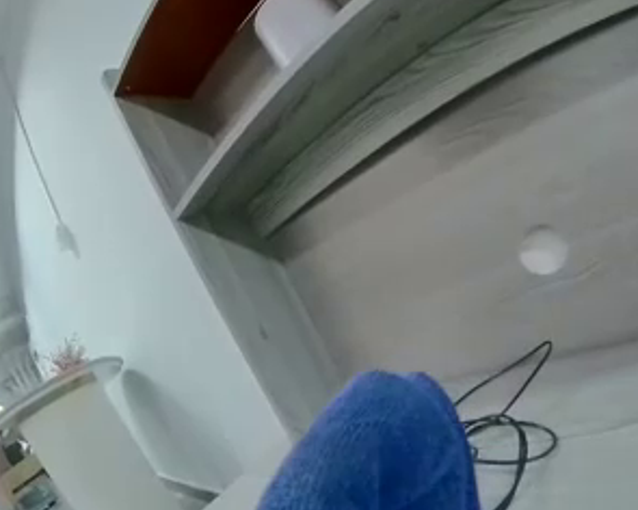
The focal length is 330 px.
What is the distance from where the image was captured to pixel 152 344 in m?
0.977

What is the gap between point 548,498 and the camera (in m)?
0.137

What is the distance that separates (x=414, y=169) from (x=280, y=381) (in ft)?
0.964

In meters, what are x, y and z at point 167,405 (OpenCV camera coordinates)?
(-0.574, 0.534, 1.047)

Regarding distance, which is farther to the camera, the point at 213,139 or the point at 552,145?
the point at 213,139

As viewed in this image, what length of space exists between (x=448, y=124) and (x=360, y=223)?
0.149 meters

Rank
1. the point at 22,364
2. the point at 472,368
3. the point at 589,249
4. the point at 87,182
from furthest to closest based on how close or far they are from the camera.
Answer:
the point at 22,364
the point at 87,182
the point at 472,368
the point at 589,249

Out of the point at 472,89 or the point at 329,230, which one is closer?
the point at 472,89

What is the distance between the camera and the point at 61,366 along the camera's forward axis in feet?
3.804

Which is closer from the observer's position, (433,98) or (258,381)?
(433,98)

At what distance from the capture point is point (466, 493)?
0.086 m

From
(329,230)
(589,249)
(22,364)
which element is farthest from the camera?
(22,364)

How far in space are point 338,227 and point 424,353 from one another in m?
0.193

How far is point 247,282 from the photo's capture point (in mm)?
427

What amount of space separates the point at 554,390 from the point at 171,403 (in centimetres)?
115.6

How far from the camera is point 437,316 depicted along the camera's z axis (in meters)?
0.377

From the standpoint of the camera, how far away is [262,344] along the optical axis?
393 millimetres

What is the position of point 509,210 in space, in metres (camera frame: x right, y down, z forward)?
(0.189, -0.053, 0.320)

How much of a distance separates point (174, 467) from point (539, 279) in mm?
1654

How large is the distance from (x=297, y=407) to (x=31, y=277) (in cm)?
262.7

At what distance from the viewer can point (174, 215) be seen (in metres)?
0.392

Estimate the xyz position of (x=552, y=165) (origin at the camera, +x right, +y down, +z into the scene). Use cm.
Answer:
(21.8, -9.8, 29.1)

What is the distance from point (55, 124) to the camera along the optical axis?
104.8 cm
